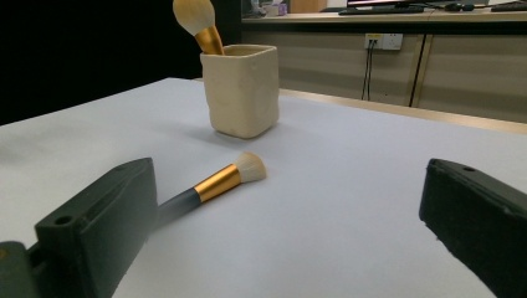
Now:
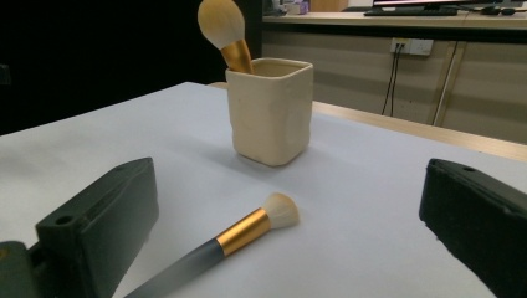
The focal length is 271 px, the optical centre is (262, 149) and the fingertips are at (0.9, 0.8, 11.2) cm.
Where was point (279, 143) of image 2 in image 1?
[249, 116]
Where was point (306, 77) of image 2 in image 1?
[271, 57]
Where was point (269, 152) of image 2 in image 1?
[241, 124]
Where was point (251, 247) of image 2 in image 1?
[223, 196]
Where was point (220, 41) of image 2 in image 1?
[194, 28]
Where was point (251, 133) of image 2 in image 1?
[225, 108]
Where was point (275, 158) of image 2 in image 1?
[247, 130]
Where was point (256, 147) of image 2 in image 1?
[230, 121]
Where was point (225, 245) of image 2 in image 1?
[202, 192]
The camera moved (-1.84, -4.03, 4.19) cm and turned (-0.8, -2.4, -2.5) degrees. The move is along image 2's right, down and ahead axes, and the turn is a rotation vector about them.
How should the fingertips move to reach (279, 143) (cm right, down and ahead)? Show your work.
Match in image 1: (249, 116)
Lens distortion: small
Corrected for the turn = (249, 116) rotated by (0.8, 2.4, 2.5) degrees = (262, 112)
Shift in y = 112 - 143 = -31 px
Pixels from centre = 112 - 149 = -37 px
Depth = (focal length * move down - pixels from centre * move ahead) / shift = (271 * (-4.03) - (-37) * 4.19) / (-31) = (-1092.13 - (-155.03)) / (-31) = -937.1 / (-31) = 30.2 cm
Right of the camera = (x - centre x) * depth / focal length = (279 - 262) * 30.2 / 271 = 1.9 cm
Down from the camera = (y - centre y) * depth / focal length = (143 - 149) * 30.2 / 271 = -0.7 cm
From the fingertips = (right, down, depth) - fingertips = (1.9, -0.7, 30.2) - (0.9, 0.8, 11.2) = (1.0, -1.5, 19.0) cm
Is that point where the fingertips would close? no
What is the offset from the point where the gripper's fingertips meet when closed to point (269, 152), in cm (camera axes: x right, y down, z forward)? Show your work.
Match in image 1: (241, 124)
Lens distortion: small
Corrected for the turn = (241, 124) rotated by (0.8, 2.4, 2.5) degrees = (254, 120)
Shift in y = 120 - 152 = -32 px
Pixels from centre = 120 - 149 = -29 px
Depth = (focal length * move down - pixels from centre * move ahead) / shift = (271 * (-4.03) - (-29) * 4.19) / (-32) = (-1092.13 - (-121.51)) / (-32) = -970.62 / (-32) = 30.3 cm
Right of the camera = (x - centre x) * depth / focal length = (269 - 262) * 30.3 / 271 = 0.8 cm
Down from the camera = (y - centre y) * depth / focal length = (152 - 149) * 30.3 / 271 = 0.3 cm
From the fingertips = (right, down, depth) - fingertips = (0.8, 0.3, 30.3) - (0.9, 0.8, 11.2) = (-0.1, -0.5, 19.1) cm
Is that point where the fingertips would close? no
